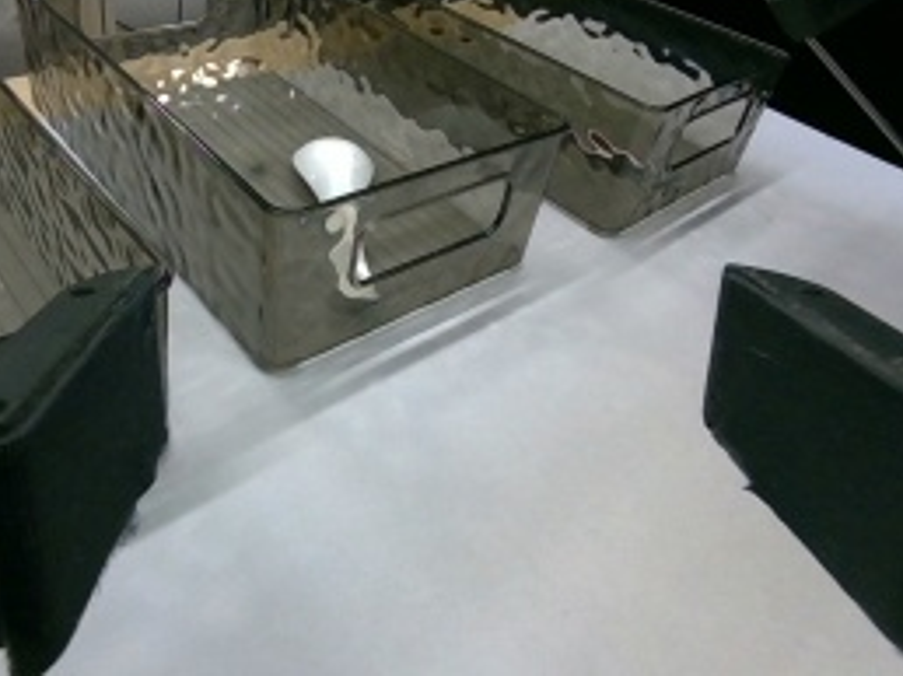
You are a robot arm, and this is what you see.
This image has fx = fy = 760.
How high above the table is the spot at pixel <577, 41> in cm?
3.2 cm
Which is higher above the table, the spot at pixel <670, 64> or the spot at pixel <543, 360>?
The spot at pixel <670, 64>
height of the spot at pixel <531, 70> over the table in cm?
6.6 cm
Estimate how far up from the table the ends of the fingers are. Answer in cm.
14.6 cm
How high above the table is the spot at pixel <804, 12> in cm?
13.4 cm
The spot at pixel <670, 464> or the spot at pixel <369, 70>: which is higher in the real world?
The spot at pixel <369, 70>
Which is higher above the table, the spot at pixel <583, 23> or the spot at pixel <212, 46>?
The spot at pixel <583, 23>
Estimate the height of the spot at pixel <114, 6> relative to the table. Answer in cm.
4.9 cm
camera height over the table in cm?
21.8 cm
